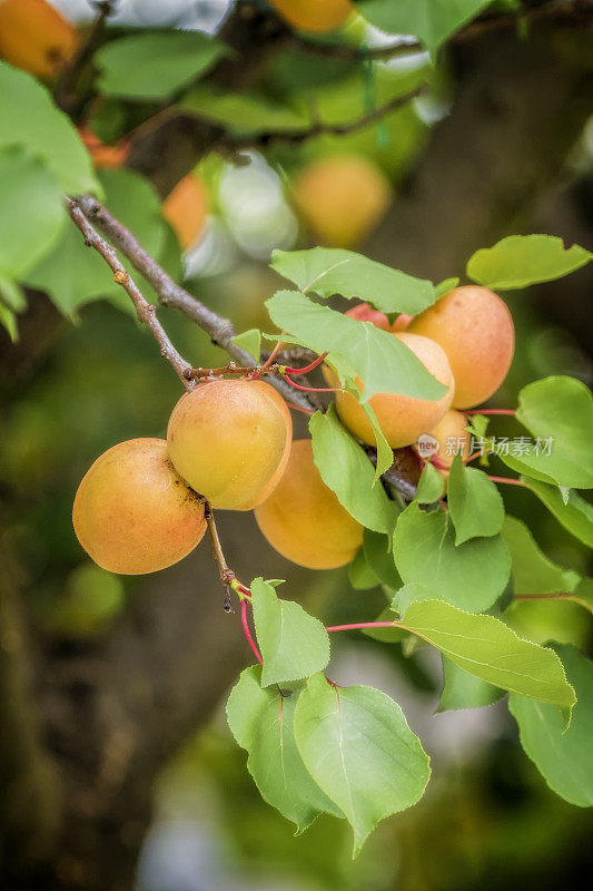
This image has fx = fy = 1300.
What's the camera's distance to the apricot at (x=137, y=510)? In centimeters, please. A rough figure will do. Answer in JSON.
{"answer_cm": 44}
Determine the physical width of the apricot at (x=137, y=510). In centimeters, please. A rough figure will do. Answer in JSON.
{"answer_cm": 5}
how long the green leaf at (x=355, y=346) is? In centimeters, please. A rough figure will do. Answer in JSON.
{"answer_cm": 6}
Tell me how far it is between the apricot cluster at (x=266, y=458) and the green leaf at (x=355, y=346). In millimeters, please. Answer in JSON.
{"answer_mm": 51}
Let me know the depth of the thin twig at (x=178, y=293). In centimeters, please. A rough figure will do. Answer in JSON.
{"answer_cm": 48}
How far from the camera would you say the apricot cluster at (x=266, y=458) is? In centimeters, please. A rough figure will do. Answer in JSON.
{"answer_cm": 44}
